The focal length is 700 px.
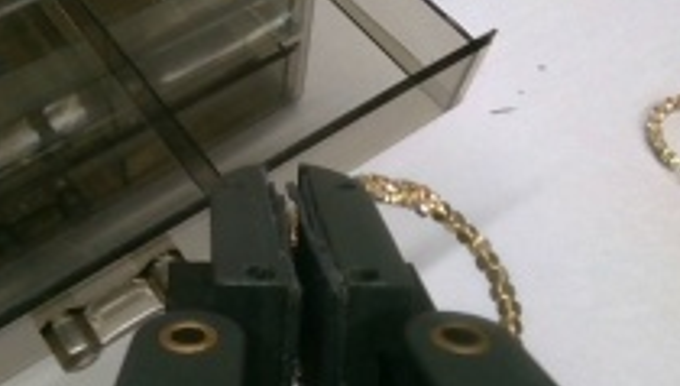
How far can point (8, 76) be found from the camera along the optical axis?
17.6cm

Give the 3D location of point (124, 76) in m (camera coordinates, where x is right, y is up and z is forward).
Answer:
(-0.066, 0.036, 0.206)

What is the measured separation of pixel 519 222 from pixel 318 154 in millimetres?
129

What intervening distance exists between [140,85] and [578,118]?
0.594 ft

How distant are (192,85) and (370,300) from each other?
17.0 centimetres

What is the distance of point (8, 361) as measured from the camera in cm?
14.2

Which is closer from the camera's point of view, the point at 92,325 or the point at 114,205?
the point at 92,325

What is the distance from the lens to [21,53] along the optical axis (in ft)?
0.574

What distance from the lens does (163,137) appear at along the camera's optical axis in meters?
0.242

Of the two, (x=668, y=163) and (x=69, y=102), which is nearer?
(x=69, y=102)

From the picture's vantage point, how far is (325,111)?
28.9cm

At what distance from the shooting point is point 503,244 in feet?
0.876

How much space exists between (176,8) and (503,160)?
145 millimetres

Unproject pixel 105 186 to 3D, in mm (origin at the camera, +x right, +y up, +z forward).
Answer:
(-83, 2, 239)

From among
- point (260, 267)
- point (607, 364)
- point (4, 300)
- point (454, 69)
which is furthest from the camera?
point (607, 364)

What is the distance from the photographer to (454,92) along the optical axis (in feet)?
0.654

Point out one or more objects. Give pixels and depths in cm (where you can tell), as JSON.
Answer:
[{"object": "metal latch", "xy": [98, 319], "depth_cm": 14.3}, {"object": "gold hoop earring", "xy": [454, 238]}]

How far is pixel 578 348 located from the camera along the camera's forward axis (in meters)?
0.249
